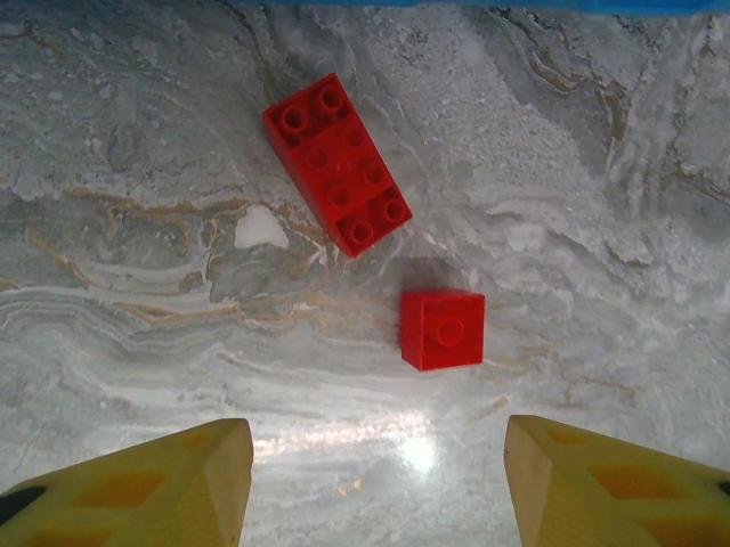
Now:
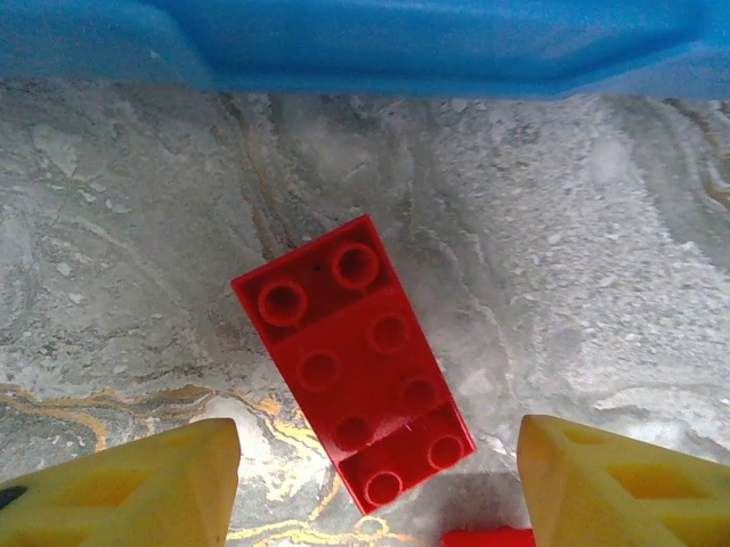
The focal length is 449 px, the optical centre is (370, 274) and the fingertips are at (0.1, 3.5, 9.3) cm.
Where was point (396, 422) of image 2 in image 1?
[364, 193]
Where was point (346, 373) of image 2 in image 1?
[334, 160]
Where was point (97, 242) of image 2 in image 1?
[173, 106]
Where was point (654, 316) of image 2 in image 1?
[515, 151]
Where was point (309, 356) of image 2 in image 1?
[312, 150]
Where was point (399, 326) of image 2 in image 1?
[360, 135]
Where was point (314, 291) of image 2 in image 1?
[310, 115]
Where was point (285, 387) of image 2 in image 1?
[294, 195]
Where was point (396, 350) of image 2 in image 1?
[360, 148]
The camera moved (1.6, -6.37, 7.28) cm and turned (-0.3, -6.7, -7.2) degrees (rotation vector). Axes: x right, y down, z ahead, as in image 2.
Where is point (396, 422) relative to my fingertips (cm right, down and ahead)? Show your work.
Match in image 1: (364, 193)
Lens distortion: small
Without the rotation = (364, 193) rotated by (0.3, 6.7, 7.2) degrees = (427, 193)
Disparity in y = 193 - 422 = -229 px
Pixels from centre = 193 - 274 = -81 px
Depth = (focal length * move down - pixels from centre * move ahead) / disparity = (449 * (-6.37) - (-81) * 7.28) / (-229) = (-2860.13 - (-589.68)) / (-229) = -2270.45 / (-229) = 9.9 cm
Right of the camera = (x - centre x) * depth / focal length = (396 - 370) * 9.9 / 449 = 0.6 cm
Down from the camera = (y - centre y) * depth / focal length = (422 - 274) * 9.9 / 449 = 3.3 cm
From the fingertips = (right, down, depth) - fingertips = (0.6, 3.3, 9.9) - (0.1, 3.5, 9.3) = (0.5, -0.2, 0.6) cm
If I closed now, would that point be between the fingertips? maybe
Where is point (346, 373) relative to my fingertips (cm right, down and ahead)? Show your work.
Match in image 1: (334, 160)
Lens distortion: small
Without the rotation = (334, 160) rotated by (0.3, 6.7, 7.2) degrees = (401, 157)
Disparity in y = 157 - 373 = -216 px
Pixels from centre = 157 - 274 = -117 px
Depth = (focal length * move down - pixels from centre * move ahead) / disparity = (449 * (-6.37) - (-117) * 7.28) / (-216) = (-2860.13 - (-851.76)) / (-216) = -2008.37 / (-216) = 9.3 cm
Right of the camera = (x - centre x) * depth / focal length = (346 - 370) * 9.3 / 449 = -0.5 cm
Down from the camera = (y - centre y) * depth / focal length = (373 - 274) * 9.3 / 449 = 2.1 cm
From the fingertips = (right, down, depth) - fingertips = (-0.5, 2.1, 9.3) - (0.1, 3.5, 9.3) = (-0.6, -1.4, 0.0) cm
If I closed now, would that point be between the fingertips? maybe
